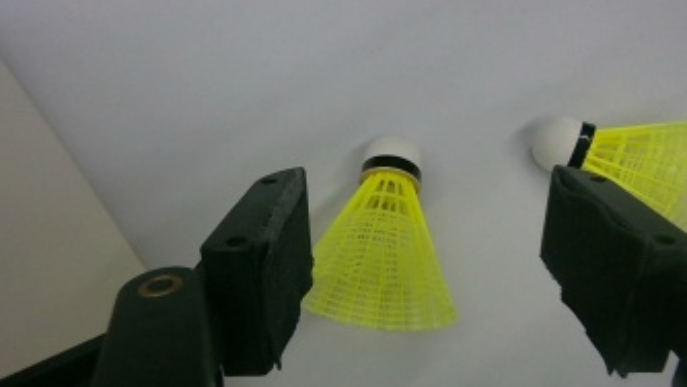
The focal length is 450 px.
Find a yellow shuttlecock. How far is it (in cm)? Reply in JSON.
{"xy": [379, 289], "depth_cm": 19.4}
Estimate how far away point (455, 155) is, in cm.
21.8
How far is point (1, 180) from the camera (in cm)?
18.5
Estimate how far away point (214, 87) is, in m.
0.208
